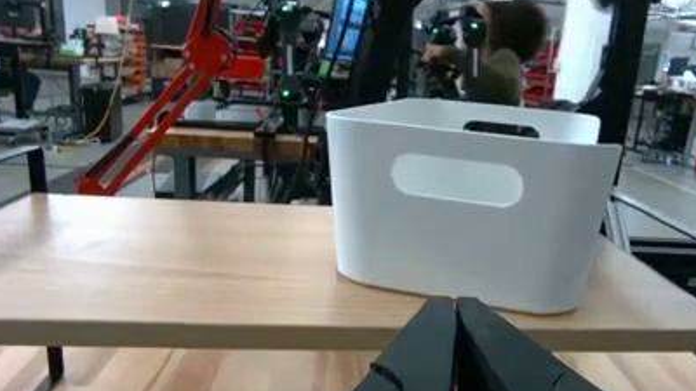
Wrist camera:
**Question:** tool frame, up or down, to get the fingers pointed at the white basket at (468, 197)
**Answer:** down

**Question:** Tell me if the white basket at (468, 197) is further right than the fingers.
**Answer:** yep

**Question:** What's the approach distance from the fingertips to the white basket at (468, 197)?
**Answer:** roughly 0.165m

